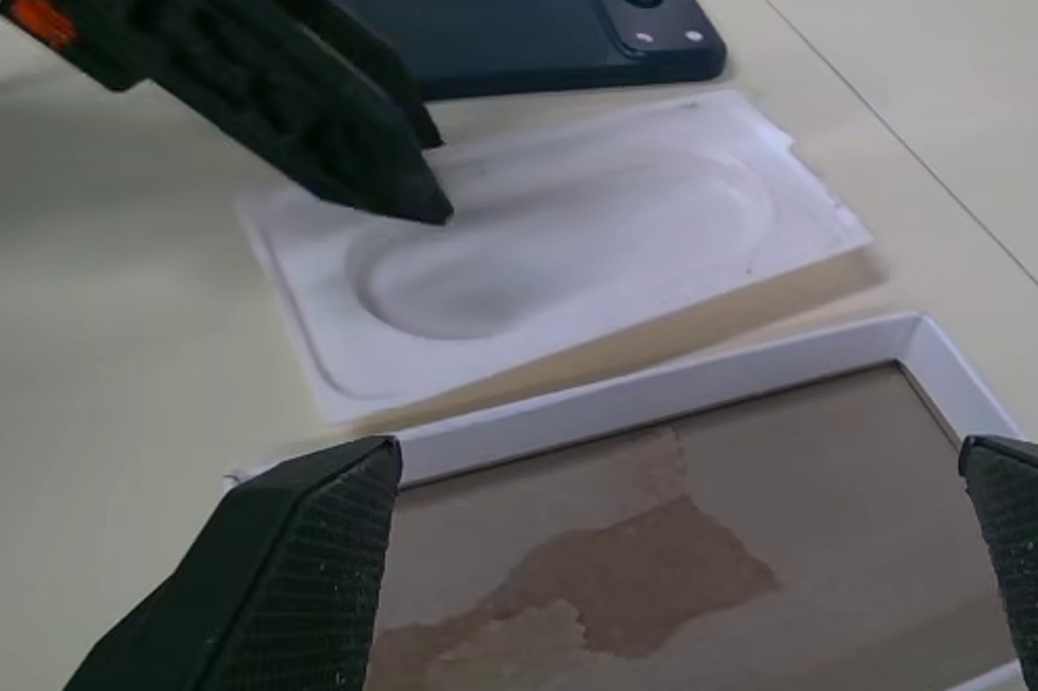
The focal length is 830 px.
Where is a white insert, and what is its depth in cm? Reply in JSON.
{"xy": [595, 229], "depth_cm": 25.7}
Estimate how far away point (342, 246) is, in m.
0.236
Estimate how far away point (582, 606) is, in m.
0.183
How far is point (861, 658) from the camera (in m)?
0.182
